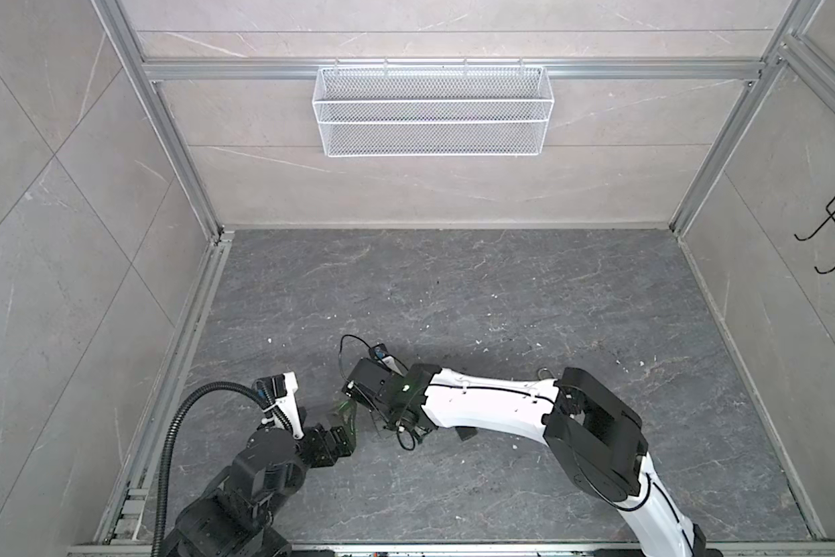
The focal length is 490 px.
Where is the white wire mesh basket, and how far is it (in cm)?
(362, 118), 102.3 cm
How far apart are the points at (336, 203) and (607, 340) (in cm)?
70.9
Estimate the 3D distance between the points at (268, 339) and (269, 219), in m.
0.371
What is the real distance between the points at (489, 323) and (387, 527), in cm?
44.7
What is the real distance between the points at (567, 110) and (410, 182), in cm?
38.3
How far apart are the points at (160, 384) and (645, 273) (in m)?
1.102
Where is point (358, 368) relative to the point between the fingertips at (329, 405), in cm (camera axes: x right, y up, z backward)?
5.3, 7.0, 5.8
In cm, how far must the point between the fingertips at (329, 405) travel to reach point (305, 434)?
10.8
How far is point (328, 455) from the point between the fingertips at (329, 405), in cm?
11.1
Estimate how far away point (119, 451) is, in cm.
90.5
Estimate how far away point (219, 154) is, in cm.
109.8
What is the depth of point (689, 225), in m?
1.246
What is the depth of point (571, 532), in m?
0.794
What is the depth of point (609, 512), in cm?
81.7
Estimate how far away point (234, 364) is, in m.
0.994
